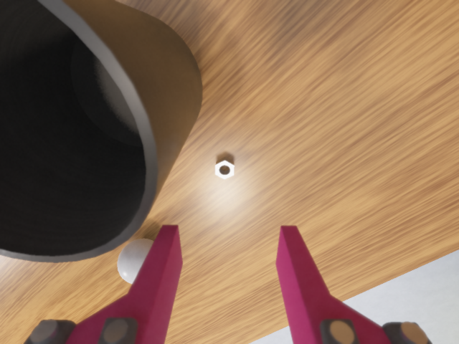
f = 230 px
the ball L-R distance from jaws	7.3 cm left
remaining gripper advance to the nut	8.2 cm
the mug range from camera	14.4 cm
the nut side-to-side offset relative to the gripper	0.4 cm left
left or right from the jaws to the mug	left
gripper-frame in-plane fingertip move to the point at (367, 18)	7.4 cm right / 8.3 cm up
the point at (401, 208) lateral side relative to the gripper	right
